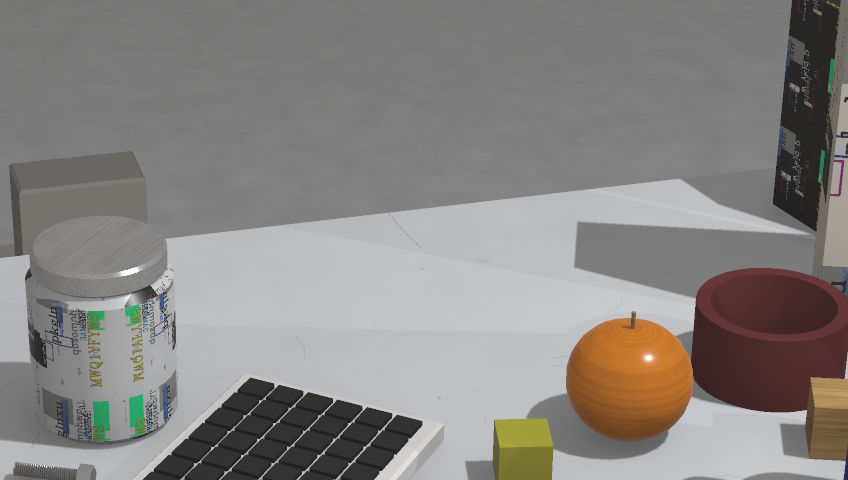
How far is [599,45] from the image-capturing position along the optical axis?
13.133 ft

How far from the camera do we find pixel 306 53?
3.95m

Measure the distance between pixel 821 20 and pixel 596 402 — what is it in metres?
0.36

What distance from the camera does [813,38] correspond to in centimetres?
156.0

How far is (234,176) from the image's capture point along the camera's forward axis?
138.23 inches

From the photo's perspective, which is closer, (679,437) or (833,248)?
(679,437)

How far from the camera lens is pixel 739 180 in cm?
167.4

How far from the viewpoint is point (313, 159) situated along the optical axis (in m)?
3.57

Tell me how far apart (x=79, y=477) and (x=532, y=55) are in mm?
2725

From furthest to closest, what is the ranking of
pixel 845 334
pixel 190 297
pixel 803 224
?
pixel 803 224 > pixel 190 297 > pixel 845 334

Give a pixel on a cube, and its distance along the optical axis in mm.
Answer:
(522,449), 1293 mm

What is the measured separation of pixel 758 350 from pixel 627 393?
0.10 m

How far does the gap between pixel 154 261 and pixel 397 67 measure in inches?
102.72

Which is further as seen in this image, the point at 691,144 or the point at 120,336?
the point at 691,144

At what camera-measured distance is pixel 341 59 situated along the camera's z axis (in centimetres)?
392.6

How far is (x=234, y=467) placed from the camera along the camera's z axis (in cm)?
129.2

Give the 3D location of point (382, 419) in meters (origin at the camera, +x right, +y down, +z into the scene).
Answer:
(-0.024, 0.102, 1.340)

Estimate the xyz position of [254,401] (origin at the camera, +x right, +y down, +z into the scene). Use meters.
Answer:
(-0.098, 0.093, 1.355)
